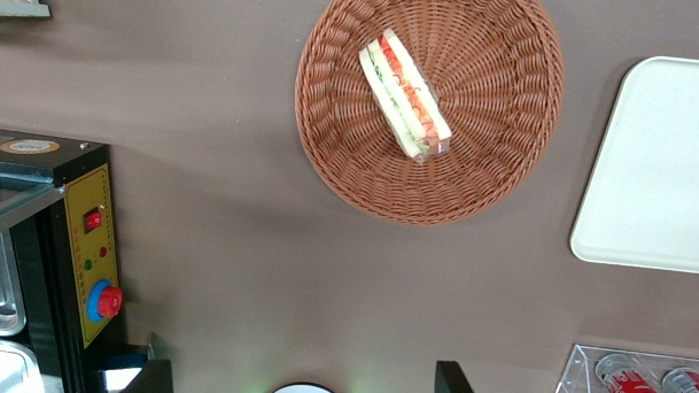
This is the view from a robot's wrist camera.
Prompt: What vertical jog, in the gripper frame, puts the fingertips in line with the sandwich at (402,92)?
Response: Up: 5.4 inches.

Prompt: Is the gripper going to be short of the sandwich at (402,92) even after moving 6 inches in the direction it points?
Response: Yes.

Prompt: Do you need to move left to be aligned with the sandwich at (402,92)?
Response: No.

